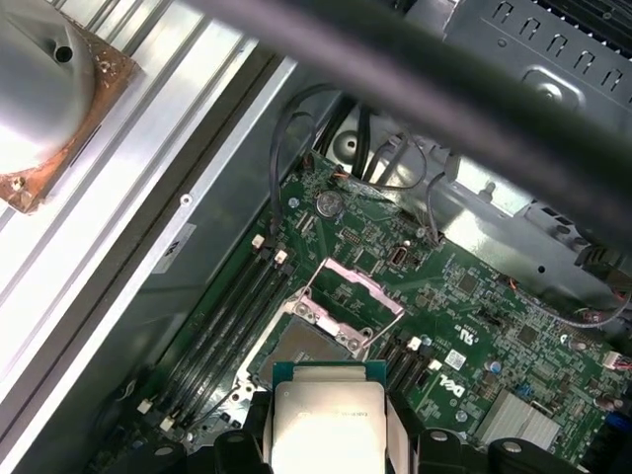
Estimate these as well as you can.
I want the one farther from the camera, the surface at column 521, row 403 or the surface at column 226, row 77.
The surface at column 226, row 77.
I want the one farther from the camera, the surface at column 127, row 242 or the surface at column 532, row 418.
The surface at column 532, row 418.
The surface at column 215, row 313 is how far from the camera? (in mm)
Approximately 294 mm.
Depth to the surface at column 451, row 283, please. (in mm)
Approximately 300 mm.
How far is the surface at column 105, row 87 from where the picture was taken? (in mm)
Approximately 325 mm.
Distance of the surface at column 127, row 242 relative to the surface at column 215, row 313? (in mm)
Approximately 153 mm.
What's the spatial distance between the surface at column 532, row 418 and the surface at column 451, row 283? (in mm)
Approximately 112 mm.
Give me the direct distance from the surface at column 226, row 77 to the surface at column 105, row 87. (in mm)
Approximately 101 mm.
